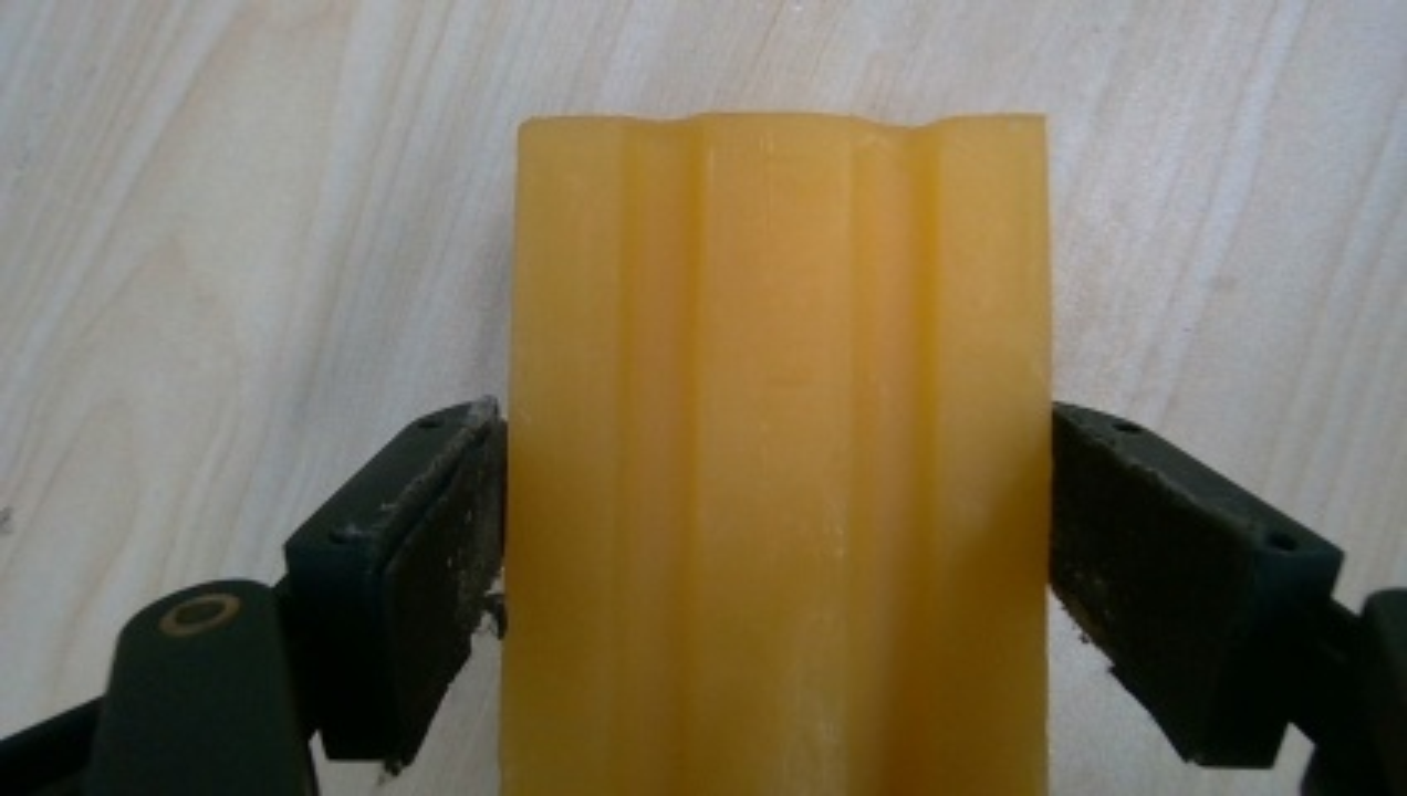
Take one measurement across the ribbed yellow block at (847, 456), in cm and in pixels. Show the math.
True size ≈ 6.0 cm
Edges: (512, 456), (1046, 456)
Size in the image = 1046 - 512 = 534 px
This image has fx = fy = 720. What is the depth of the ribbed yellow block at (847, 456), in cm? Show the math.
Depth = focal length · true size / size in the image = 720 · 6.0 / 534 = 8.1 cm
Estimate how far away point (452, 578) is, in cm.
7.7
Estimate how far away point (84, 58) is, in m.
0.134
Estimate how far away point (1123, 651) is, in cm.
7.8
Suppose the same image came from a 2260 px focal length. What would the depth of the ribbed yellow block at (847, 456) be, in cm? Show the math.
Depth = focal length · true size / size in the image = 2260 · 6.0 / 534 = 25.4 cm
